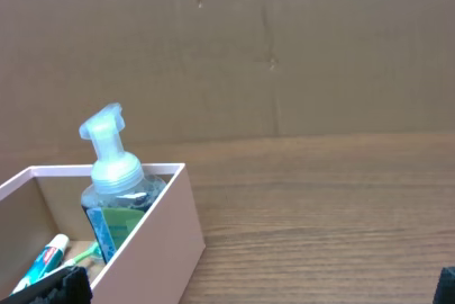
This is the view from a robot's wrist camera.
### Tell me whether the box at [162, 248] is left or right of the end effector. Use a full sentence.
To bring the tool in line with the box at [162, 248], nudge it left.

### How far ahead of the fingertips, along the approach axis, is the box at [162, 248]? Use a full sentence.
The approach-axis offset between the TCP and the box at [162, 248] is 6.9 inches.

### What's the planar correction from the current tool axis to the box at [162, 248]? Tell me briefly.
It's 3.2 inches left and 5.0 inches down.

